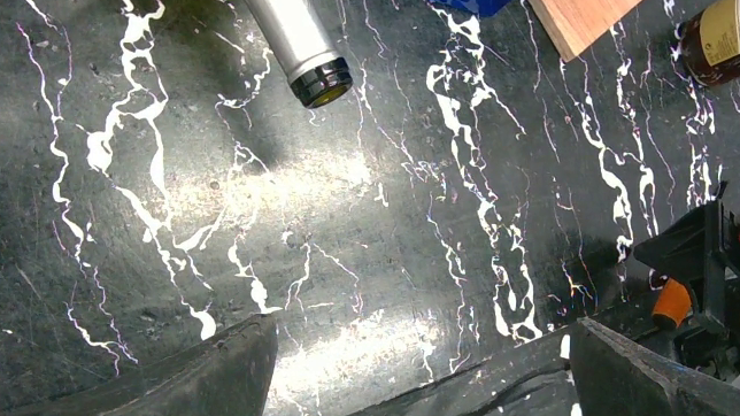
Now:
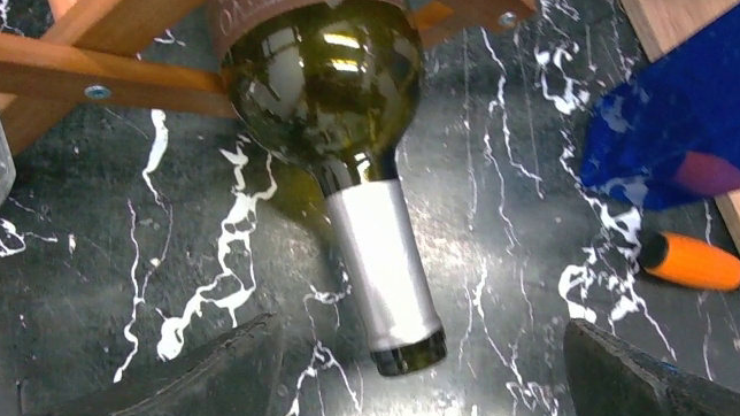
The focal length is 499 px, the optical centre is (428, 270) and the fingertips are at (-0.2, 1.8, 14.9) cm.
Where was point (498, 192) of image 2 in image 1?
[361, 6]
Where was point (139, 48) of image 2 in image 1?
out of view
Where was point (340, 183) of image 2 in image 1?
out of view
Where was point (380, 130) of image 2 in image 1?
out of view
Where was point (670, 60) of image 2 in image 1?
out of view
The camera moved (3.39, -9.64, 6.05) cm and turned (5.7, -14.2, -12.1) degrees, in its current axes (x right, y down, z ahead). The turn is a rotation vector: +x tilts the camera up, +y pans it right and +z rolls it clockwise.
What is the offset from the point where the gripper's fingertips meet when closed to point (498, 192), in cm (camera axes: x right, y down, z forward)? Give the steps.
In image 1: (361, 6)
Lens distortion: small
With the camera's turn undone = (361, 6) rotated by (-5.7, 14.2, 12.1) degrees = (535, 69)
Shift in y = 69 − 192 = -123 px
Pixels from centre = 69 − 270 = -201 px
Depth = (focal length × move down − pixels from centre × move ahead) ÷ shift = (499 × (-9.64) − (-201) × 6.05) ÷ (-123) = (-4810.36 − (-1216.05)) ÷ (-123) = -3594.31 ÷ (-123) = 29.2 cm
Right of the camera = (x − centre x) × depth ÷ focal length = (498 − 428) × 29.2 ÷ 499 = 4.1 cm
Down from the camera = (y − centre y) × depth ÷ focal length = (192 − 270) × 29.2 ÷ 499 = -4.6 cm
From the fingertips = (right, down, depth) − fingertips = (4.1, -4.6, 29.2) − (-0.2, 1.8, 14.9) = (4.3, -6.4, 14.3) cm
Between the fingers? no
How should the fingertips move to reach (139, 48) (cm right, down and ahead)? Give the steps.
In image 1: out of view, so can't triangulate
Estimated depth ≈ 15.9 cm
Right of the camera ≈ -9.4 cm
Down from the camera ≈ -7.2 cm
From the fingertips = (right, down, depth) − fingertips = (-9.4, -7.2, 15.9) − (-0.2, 1.8, 14.9) = (-9.2, -9.0, 1.0) cm
Between the fingers? no
